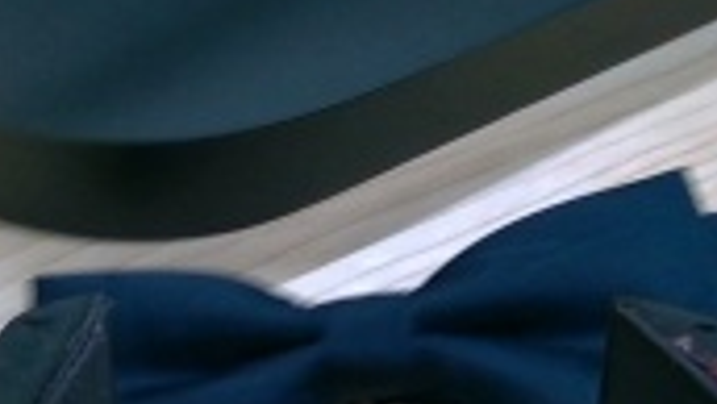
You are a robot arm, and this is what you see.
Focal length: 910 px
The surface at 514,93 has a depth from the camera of 8 inches.
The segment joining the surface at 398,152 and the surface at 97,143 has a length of 3 inches.
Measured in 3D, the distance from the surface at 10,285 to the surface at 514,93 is 5 inches.
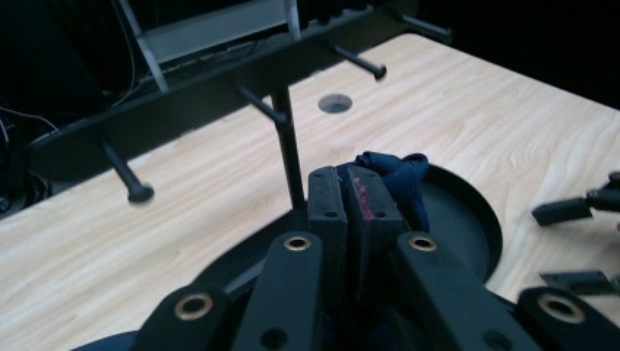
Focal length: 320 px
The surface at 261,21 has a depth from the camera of 64 inches.
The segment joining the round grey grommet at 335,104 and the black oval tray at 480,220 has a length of 10 inches.
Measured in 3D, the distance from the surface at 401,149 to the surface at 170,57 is 57 inches.
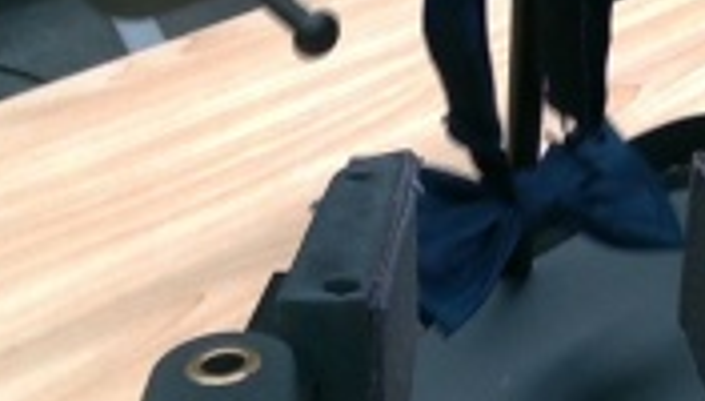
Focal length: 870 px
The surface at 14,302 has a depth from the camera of 14 inches.
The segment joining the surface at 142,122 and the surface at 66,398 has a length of 6 inches.
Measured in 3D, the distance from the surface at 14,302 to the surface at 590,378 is 9 inches.
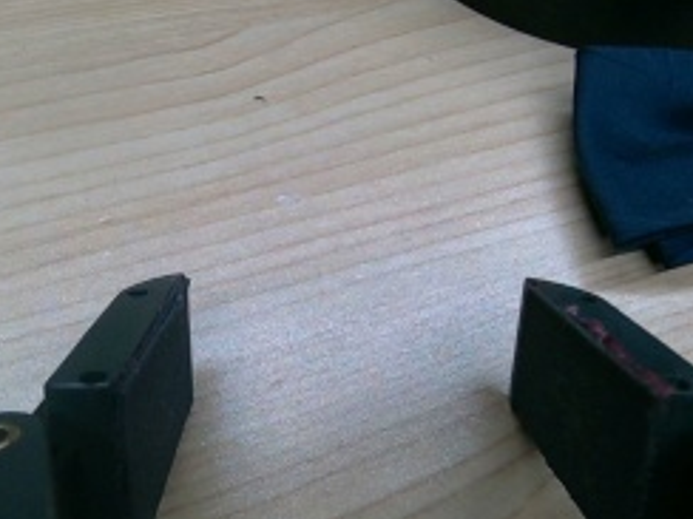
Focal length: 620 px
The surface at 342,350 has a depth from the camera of 4 inches.
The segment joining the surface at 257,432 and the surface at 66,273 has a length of 2 inches.
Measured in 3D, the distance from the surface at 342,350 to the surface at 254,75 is 3 inches.
